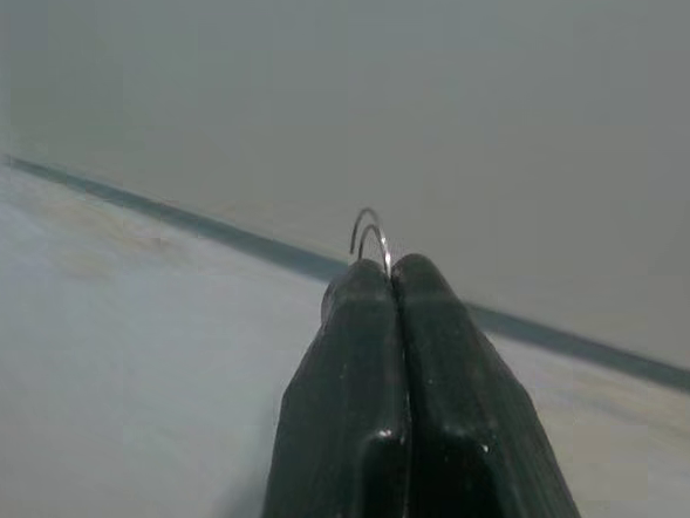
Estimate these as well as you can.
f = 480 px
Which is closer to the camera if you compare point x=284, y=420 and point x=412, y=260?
point x=284, y=420
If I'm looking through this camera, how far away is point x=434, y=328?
approximately 7 centimeters
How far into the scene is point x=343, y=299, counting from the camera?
approximately 8 centimeters
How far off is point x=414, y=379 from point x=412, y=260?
approximately 3 centimeters
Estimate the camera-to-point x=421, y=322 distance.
approximately 7 centimeters
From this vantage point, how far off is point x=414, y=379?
approximately 6 centimeters
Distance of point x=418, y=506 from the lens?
approximately 6 centimeters
